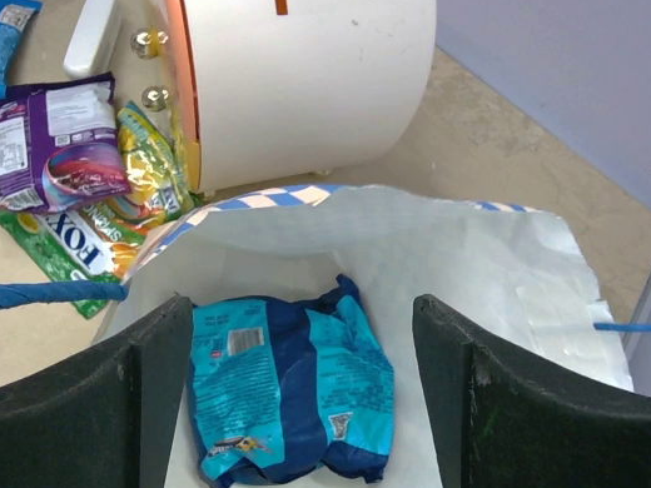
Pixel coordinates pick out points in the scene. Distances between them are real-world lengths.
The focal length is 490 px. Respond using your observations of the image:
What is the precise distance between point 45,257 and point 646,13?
61.1 centimetres

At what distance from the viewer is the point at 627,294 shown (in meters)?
0.582

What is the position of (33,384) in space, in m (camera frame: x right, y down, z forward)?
(-0.050, 0.024, 0.081)

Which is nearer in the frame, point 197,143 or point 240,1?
point 240,1

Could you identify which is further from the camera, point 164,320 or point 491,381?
point 164,320

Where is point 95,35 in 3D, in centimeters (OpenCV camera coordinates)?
(-22.5, -20.4, 47.1)

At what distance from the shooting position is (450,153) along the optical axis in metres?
0.579

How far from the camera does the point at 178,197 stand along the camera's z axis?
0.449 metres

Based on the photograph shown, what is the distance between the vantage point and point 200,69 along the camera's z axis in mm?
283

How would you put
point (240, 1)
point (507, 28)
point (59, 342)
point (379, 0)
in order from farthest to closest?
point (507, 28), point (59, 342), point (379, 0), point (240, 1)

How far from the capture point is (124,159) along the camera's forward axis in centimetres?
44.7

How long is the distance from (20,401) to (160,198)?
394 mm

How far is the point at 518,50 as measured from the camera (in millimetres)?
583

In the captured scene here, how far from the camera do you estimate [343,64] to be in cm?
31.7

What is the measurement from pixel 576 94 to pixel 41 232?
0.596 metres

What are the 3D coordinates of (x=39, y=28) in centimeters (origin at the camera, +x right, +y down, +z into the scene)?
(-30.0, -22.7, 50.2)

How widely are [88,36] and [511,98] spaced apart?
49.3 centimetres

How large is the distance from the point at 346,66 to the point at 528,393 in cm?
28.0

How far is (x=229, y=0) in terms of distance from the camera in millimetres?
278

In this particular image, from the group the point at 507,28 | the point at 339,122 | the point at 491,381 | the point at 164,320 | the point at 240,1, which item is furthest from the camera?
the point at 507,28

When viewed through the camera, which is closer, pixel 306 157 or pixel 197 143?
pixel 197 143

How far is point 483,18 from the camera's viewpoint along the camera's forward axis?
0.577 meters

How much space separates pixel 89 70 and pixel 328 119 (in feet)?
0.886
